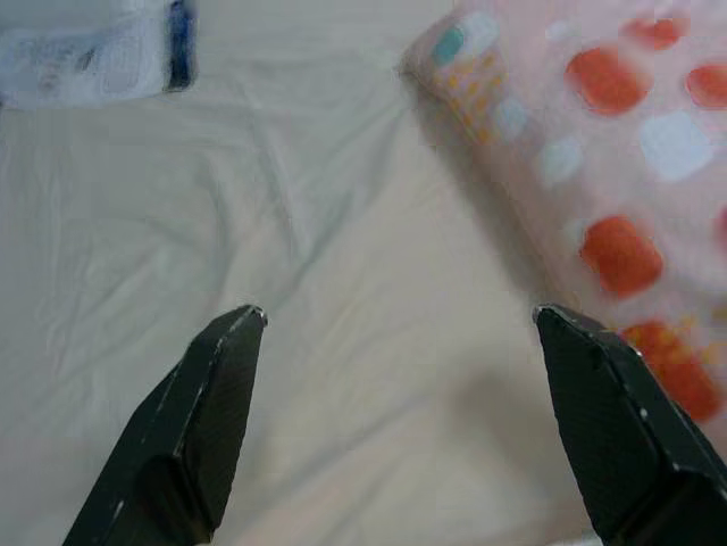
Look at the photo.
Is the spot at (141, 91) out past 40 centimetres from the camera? Yes.
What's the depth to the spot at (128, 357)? Roughly 45.8 centimetres.
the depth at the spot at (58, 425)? Roughly 43.4 centimetres.
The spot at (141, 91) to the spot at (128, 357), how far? Roughly 41.8 centimetres.
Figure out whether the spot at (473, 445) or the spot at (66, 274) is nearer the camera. The spot at (473, 445).
